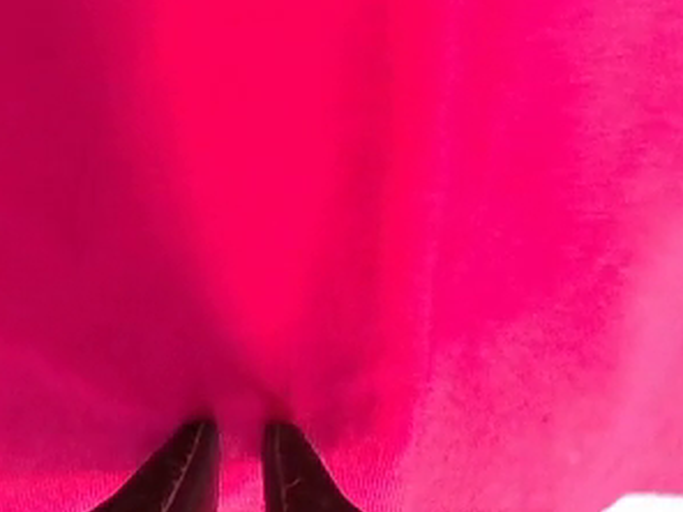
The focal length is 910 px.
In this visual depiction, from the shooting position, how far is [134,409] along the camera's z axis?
0.153 meters

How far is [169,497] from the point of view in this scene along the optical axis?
108 mm

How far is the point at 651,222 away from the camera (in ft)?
0.562

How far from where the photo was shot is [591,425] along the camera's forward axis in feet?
0.669

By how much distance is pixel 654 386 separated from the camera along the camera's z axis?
0.205m

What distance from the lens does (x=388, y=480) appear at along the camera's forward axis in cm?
18.2

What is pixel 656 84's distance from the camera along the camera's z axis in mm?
156
